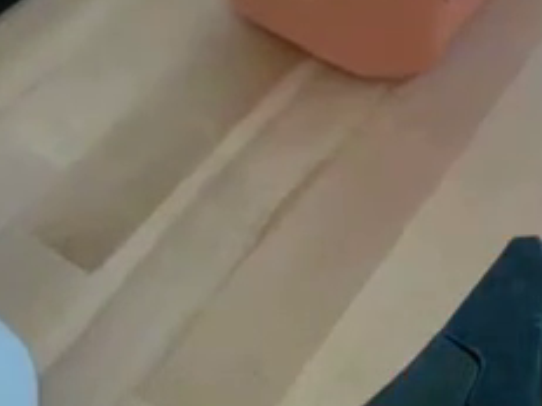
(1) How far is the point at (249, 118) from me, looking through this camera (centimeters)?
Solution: 35.6 cm
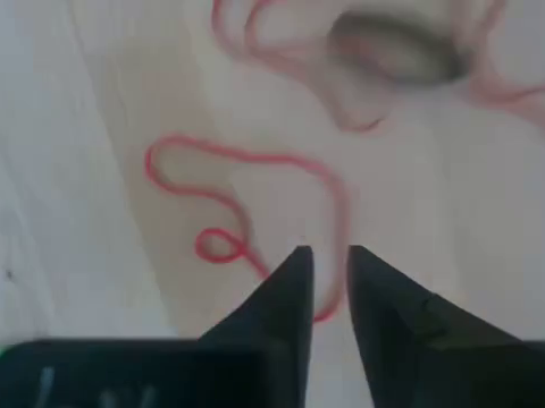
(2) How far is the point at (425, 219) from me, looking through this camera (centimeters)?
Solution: 17.2 cm
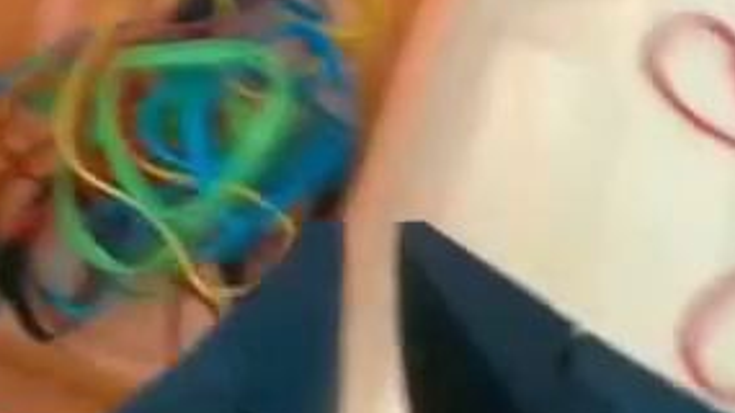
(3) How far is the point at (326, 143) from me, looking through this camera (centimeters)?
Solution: 25.2 cm
